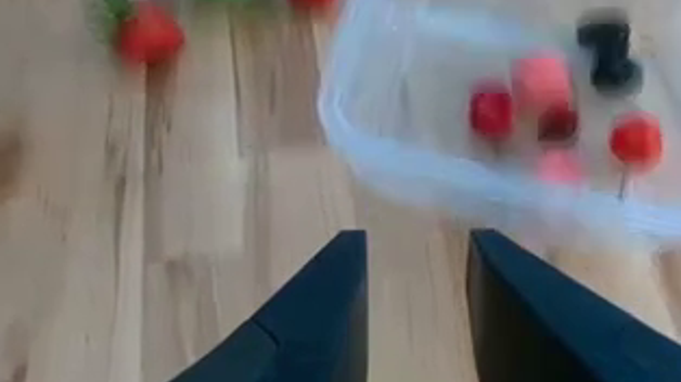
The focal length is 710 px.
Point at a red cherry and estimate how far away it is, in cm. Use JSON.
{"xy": [638, 144], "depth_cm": 33.0}
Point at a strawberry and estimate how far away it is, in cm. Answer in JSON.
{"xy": [146, 31], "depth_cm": 34.5}
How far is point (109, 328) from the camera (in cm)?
28.7
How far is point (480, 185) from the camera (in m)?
0.27
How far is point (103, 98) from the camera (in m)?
0.35
